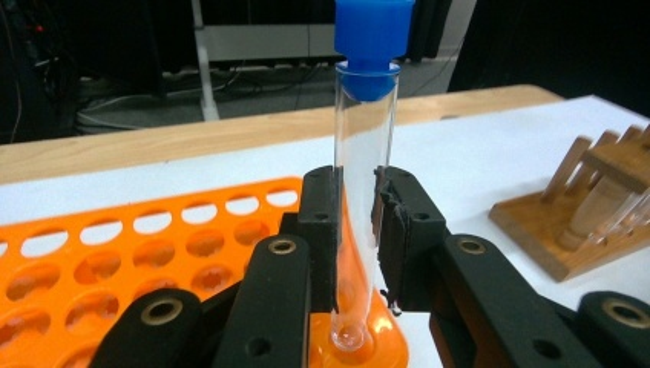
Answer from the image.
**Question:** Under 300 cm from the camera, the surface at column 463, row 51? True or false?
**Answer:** true

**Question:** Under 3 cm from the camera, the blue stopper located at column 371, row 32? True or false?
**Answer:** false

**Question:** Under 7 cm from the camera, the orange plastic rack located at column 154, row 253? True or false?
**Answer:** false

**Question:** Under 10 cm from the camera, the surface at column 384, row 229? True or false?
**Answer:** true

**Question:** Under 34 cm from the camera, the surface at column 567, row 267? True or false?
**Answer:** true

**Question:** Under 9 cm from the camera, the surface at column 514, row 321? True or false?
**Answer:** true

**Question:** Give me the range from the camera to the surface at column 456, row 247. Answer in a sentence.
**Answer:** The surface at column 456, row 247 sits about 7.0 cm away.

